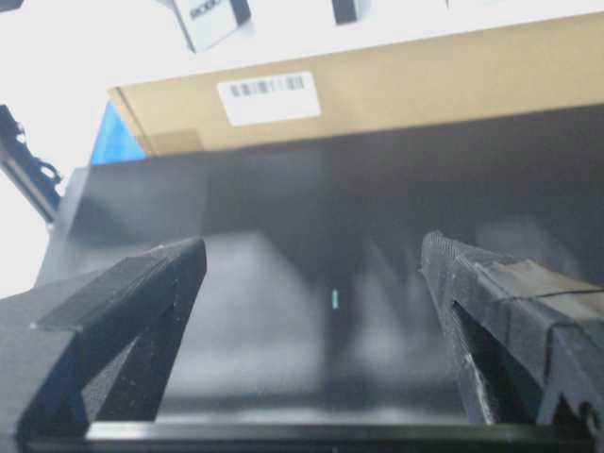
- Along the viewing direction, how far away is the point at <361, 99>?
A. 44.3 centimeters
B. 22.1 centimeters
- A
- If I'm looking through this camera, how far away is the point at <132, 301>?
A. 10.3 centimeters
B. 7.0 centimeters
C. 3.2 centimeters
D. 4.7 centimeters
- A
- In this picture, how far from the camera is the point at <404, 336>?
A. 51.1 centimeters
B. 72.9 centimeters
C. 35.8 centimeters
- C
